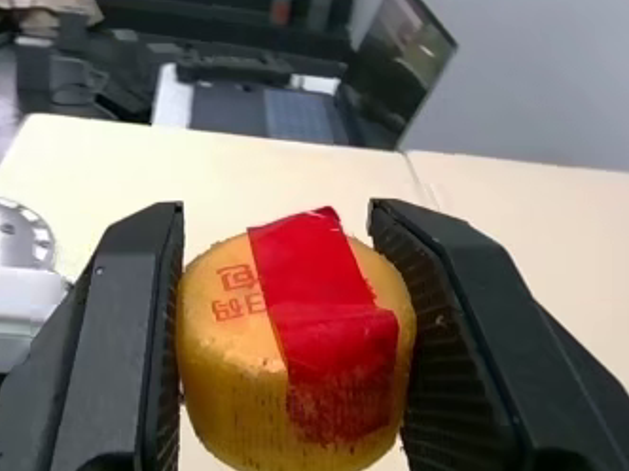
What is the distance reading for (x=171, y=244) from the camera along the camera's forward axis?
0.085 metres

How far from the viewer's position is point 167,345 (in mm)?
73

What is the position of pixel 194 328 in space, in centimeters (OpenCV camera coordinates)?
(-1.3, 1.0, 8.0)

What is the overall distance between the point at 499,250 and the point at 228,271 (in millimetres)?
29

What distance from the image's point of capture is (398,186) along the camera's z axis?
731mm

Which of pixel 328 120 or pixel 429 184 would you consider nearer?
pixel 429 184

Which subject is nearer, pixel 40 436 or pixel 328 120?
pixel 40 436

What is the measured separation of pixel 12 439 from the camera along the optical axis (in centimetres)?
6.2

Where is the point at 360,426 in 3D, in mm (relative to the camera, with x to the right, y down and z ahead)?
(4, 20, 82)

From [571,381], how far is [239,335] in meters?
0.031

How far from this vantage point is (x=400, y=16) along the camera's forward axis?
3.272 ft

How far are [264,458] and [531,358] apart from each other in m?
0.029

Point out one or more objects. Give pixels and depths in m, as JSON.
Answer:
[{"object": "yellow cap", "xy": [292, 354], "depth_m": 0.076}]

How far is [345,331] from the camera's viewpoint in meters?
0.078

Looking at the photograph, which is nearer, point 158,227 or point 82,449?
point 82,449

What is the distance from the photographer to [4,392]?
6.5cm

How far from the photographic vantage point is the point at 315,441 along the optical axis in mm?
81
